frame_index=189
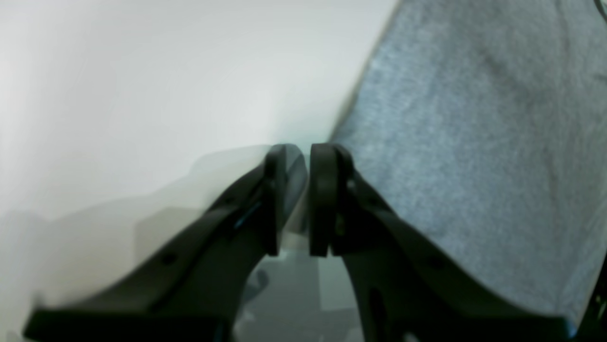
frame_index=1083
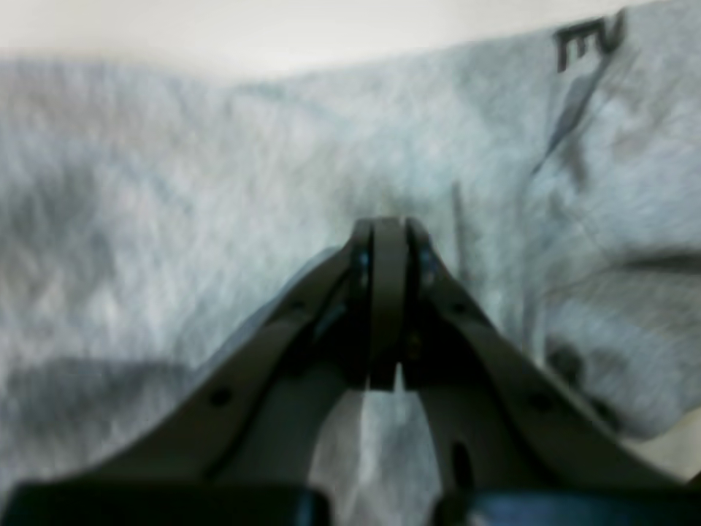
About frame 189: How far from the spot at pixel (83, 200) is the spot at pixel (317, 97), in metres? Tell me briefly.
About 0.106 m apart.
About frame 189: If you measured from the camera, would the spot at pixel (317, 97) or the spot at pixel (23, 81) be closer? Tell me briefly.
The spot at pixel (23, 81), I think.
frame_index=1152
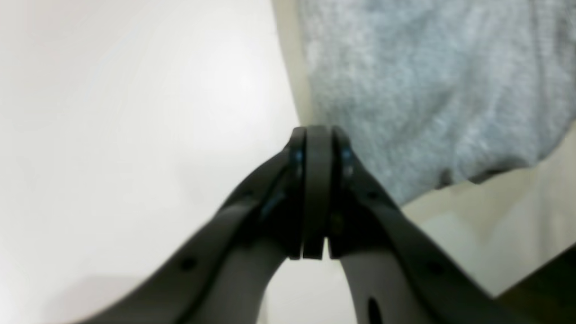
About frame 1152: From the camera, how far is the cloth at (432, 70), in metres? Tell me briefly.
Depth: 0.187 m.
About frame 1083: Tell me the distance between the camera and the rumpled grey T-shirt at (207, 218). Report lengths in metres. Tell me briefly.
Roughly 0.130 m.
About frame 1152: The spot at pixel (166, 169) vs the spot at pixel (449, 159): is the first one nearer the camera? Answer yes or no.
Yes.
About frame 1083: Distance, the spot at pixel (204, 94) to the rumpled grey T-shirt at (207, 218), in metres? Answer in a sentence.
It's about 0.040 m.
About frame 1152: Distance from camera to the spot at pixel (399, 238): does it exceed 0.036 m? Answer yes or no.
Yes.
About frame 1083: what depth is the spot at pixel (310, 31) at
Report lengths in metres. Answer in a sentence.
Its depth is about 0.141 m.
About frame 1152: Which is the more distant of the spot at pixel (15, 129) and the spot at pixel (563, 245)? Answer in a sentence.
The spot at pixel (563, 245) is the more distant one.
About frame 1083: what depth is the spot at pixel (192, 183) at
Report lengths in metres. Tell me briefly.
Estimated at 0.130 m.
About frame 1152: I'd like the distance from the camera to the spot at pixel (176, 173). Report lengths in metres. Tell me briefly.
0.148 m.
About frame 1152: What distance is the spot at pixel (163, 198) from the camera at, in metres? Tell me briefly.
Roughly 0.146 m from the viewpoint.
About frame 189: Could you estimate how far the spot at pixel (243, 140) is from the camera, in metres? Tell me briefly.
Maybe 0.116 m.
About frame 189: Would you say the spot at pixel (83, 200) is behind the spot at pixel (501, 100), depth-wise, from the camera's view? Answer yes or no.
No.
